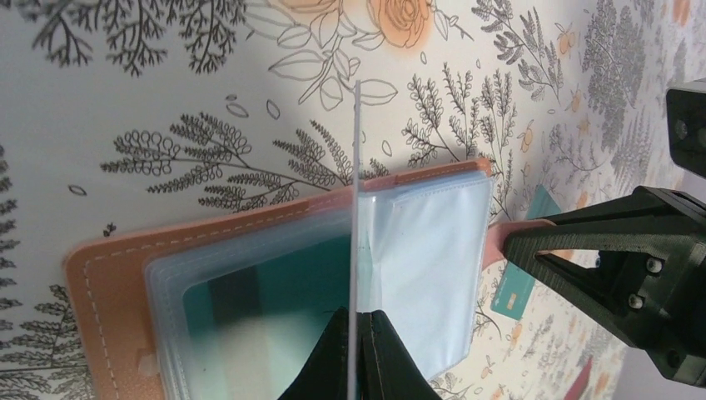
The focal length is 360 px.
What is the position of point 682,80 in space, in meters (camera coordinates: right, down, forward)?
(0.407, -0.147, 0.444)

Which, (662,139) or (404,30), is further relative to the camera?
(662,139)

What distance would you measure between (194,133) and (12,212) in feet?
0.124

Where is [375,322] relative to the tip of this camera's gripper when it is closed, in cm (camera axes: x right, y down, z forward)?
(0.3, -0.7, -1.5)

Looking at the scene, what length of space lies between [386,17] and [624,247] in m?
0.151

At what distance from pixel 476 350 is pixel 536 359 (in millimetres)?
118

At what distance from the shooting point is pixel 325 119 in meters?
0.112

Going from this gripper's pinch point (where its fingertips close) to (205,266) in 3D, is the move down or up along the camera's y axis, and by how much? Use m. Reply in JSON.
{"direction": "up", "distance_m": 0.017}

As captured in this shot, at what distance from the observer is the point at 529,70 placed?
0.188 meters

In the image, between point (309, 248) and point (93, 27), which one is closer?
point (93, 27)

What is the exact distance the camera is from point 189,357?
93 millimetres

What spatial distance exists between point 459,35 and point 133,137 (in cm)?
12.5

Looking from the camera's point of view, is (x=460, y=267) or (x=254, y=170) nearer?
(x=254, y=170)

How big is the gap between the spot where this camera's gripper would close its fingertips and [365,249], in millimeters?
34

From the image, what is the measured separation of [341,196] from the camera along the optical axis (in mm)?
120

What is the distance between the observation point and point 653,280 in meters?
0.166

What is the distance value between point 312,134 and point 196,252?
0.047 m

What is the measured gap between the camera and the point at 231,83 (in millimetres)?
91

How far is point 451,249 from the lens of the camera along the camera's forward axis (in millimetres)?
153

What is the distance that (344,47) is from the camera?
0.110 m

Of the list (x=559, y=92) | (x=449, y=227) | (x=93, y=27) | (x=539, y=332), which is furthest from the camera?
(x=539, y=332)

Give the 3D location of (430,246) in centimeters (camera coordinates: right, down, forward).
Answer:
(3.0, 1.9, 14.4)

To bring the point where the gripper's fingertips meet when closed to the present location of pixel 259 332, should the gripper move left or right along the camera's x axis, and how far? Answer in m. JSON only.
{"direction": "left", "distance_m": 0.030}

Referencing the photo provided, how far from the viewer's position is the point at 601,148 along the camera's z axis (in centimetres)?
29.4

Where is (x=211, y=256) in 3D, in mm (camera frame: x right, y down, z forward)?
(-36, 15, 92)

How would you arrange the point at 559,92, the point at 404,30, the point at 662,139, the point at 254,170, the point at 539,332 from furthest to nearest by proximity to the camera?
1. the point at 662,139
2. the point at 539,332
3. the point at 559,92
4. the point at 404,30
5. the point at 254,170

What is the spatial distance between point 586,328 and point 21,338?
18.34 inches
